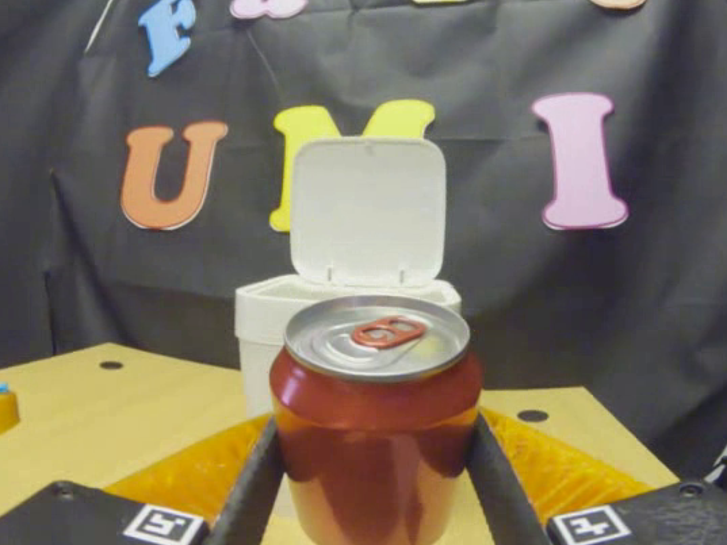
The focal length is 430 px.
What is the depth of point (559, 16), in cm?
79.8
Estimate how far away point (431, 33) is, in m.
0.89
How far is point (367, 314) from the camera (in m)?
0.12
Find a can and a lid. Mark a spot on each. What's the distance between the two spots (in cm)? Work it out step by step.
Can: at (372, 375), depth ≈ 9.9 cm
Lid: at (367, 179), depth ≈ 52.4 cm
Offset across the image ≈ 10.5 cm
Depth offset = 52.4 - 9.9 = 42.5 cm
Straight-line distance = √(offset across the image² + depth offset²) = √(10.5² + 42.5²) = 43.8 cm
